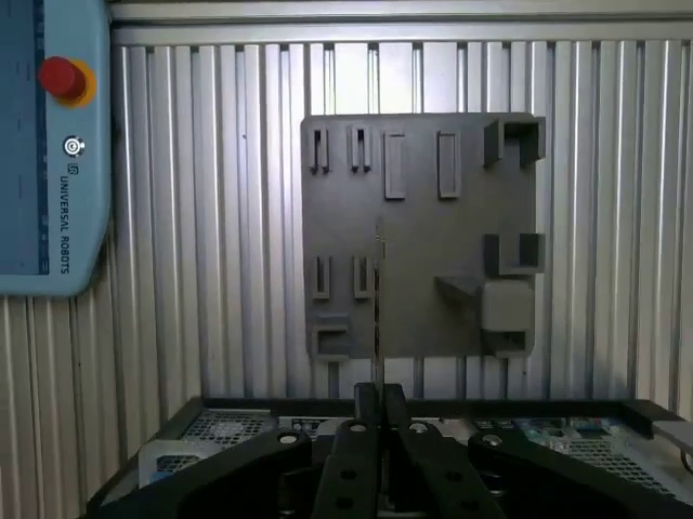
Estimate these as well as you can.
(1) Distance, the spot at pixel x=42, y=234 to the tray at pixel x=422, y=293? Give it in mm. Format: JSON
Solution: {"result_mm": 324}
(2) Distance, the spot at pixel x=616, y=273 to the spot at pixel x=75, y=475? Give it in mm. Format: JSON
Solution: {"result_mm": 538}
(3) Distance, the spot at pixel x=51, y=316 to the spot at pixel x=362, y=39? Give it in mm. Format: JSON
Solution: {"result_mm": 379}
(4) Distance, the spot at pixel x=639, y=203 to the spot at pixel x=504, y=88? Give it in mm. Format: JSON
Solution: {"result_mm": 163}
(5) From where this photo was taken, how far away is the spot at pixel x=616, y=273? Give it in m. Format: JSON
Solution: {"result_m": 0.388}
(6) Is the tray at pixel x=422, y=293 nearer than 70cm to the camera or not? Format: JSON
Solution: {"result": true}
